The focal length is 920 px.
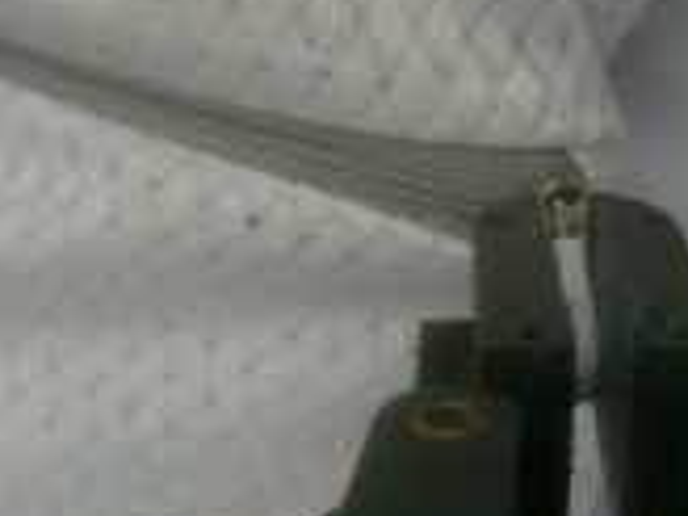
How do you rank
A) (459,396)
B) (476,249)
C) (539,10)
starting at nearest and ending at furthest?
(459,396) < (476,249) < (539,10)

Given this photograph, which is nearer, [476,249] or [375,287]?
[476,249]

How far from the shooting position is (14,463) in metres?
0.17

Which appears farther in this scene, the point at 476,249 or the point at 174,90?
the point at 174,90

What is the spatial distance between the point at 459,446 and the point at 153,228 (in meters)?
0.10

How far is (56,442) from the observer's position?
0.538ft

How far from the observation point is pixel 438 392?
72mm

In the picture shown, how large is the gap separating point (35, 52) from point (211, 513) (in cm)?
8.8

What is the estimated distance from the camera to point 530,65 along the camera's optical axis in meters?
0.12

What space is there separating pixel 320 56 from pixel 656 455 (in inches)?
3.37

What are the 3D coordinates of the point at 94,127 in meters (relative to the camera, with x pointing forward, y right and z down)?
(0.169, -0.043, -0.023)

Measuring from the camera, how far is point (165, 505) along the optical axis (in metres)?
0.15

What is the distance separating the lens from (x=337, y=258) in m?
0.14

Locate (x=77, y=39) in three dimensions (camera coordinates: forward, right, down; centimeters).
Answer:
(16.5, -4.5, -3.8)

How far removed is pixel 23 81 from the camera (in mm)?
174

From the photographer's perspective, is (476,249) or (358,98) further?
(358,98)

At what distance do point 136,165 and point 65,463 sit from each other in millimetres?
51

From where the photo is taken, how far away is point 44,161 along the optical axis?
175mm

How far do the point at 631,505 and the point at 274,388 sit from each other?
0.265 ft

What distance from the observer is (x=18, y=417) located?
0.17 meters

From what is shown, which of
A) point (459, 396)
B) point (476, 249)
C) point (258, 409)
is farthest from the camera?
point (258, 409)

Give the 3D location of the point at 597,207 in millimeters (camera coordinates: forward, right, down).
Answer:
(99, 28, -6)

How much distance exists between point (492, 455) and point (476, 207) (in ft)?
0.22
